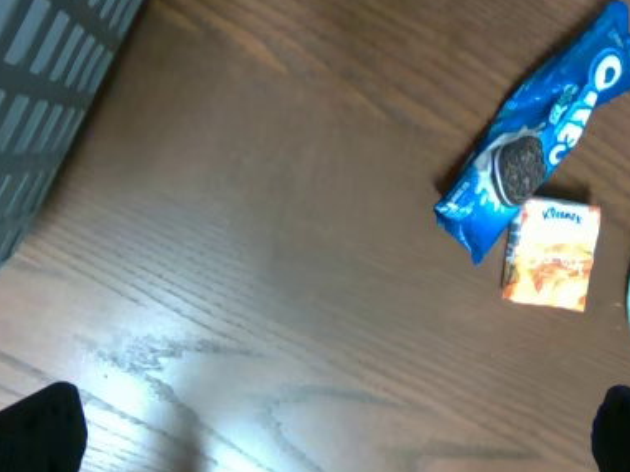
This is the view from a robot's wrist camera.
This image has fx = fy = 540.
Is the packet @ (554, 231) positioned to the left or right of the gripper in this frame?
right
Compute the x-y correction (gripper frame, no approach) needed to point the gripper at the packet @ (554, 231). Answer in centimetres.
right by 14.7 cm, down by 8.9 cm
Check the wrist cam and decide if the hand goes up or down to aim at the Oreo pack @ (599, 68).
up
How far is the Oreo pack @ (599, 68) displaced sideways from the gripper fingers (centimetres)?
right by 16.7 cm
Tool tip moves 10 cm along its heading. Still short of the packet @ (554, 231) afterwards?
yes
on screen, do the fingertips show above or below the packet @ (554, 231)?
below
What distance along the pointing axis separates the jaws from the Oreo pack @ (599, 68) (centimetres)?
27.7 cm
